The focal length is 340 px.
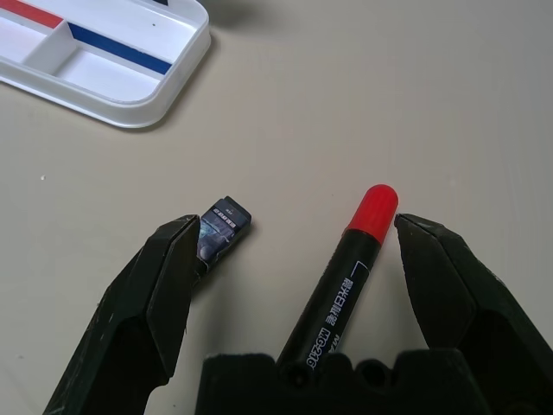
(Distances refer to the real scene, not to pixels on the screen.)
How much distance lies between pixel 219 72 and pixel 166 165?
0.229 feet

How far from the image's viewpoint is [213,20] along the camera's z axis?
218mm

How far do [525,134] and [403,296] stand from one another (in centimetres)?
13.8

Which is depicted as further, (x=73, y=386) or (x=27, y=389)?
(x=27, y=389)

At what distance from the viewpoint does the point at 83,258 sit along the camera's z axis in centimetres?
14.5

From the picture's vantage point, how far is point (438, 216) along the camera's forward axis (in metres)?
0.177

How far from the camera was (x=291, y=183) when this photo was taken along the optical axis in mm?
176

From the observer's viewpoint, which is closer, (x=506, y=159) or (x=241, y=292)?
(x=241, y=292)

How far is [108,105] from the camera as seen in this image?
0.544 feet

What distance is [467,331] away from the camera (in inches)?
3.09

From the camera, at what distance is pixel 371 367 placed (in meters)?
0.061

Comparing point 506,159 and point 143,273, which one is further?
point 506,159

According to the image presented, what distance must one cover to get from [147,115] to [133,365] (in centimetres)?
13.0

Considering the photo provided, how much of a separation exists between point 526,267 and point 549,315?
0.023 m

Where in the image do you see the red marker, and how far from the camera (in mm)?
(341, 277), 134 mm

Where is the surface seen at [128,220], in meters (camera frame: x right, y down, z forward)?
(-0.066, 0.006, 0.155)

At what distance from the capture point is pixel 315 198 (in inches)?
6.86

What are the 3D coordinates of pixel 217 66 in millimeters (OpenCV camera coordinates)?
(-32, -84, 202)
